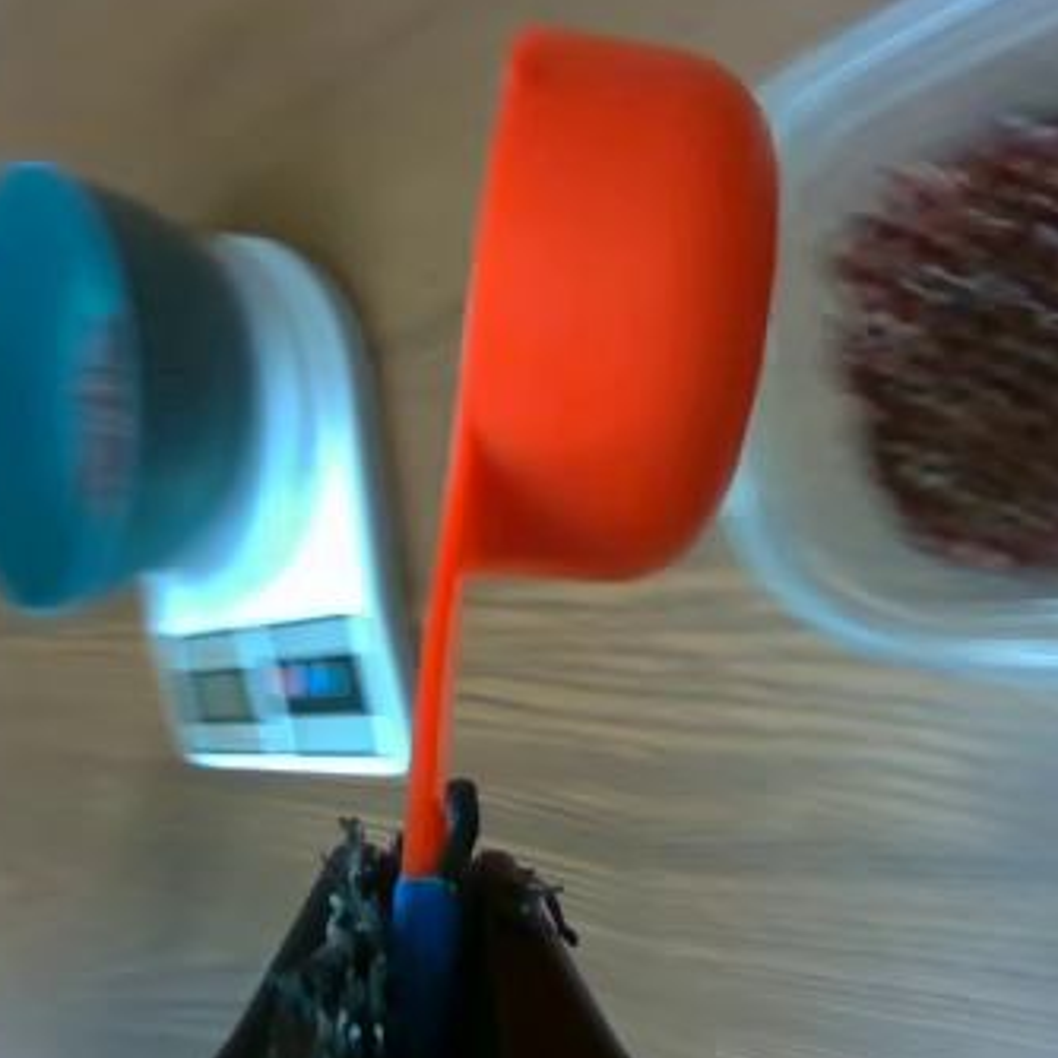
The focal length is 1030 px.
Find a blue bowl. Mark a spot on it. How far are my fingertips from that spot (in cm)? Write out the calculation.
Where the fingertips would meet: at (451, 901), depth ≈ 9.5 cm
Blue bowl: at (150, 375), depth ≈ 32.8 cm
Forward = object depth - fingertip depth = 32.8 - 9.5 = 23.3 cm
Right of the fingertips ≈ -9.7 cm
Down from the fingertips ≈ -8.2 cm
Total distance = sqrt(forward^2 + right^2 + down^2) = sqrt(23.3^2 + (-9.7)^2 + (-8.2)^2) = 26.5 cm
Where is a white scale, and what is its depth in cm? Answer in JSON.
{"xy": [277, 622], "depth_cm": 41.1}
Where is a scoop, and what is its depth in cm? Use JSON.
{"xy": [622, 286], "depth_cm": 9.3}
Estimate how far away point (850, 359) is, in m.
0.222
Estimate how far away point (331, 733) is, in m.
0.400
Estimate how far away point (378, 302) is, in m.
0.391
